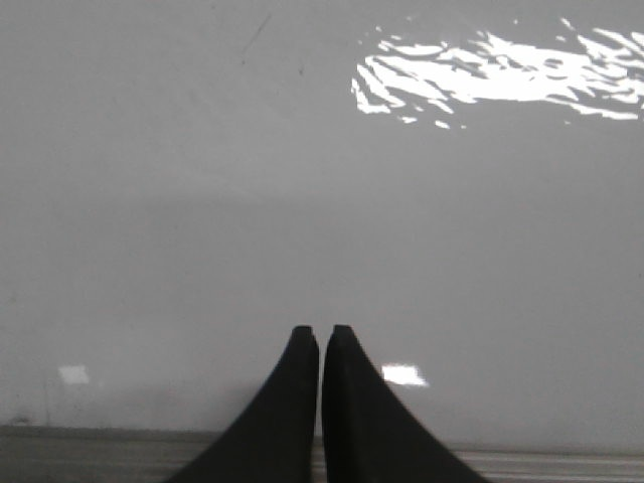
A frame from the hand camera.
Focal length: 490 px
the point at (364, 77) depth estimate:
16.7 cm
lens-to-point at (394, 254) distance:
15.7 cm
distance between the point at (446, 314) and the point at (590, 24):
10.7 cm
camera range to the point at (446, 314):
15.4 cm
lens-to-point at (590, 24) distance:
16.6 cm
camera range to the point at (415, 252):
15.7 cm
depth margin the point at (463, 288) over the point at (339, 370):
6.3 cm
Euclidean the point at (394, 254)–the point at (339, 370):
7.1 cm
